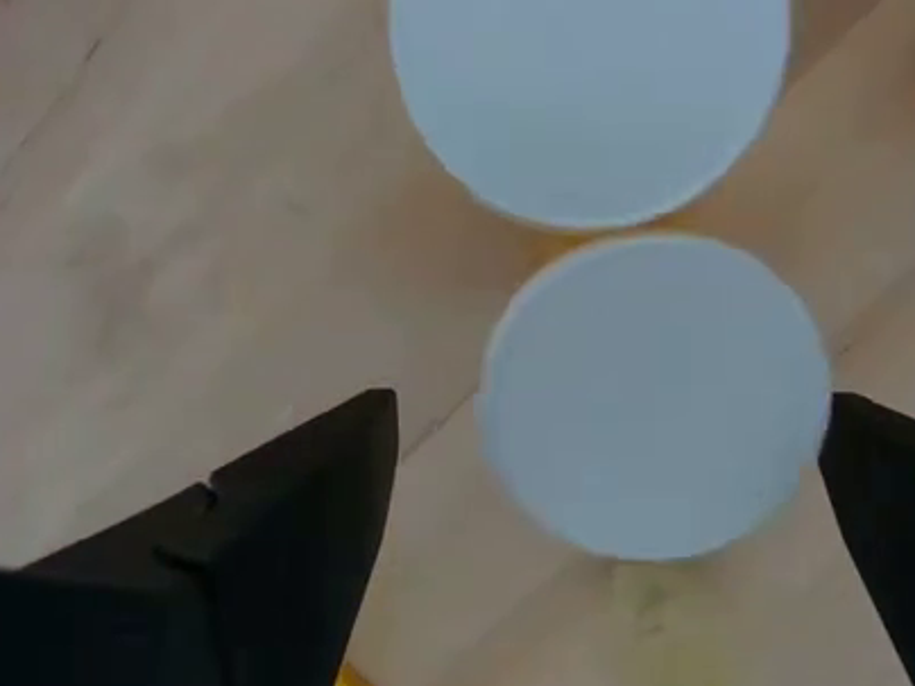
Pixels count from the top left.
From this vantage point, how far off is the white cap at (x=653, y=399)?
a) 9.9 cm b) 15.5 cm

a) 9.9 cm

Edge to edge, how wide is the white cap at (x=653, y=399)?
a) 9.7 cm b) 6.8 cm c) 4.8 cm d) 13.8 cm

c) 4.8 cm

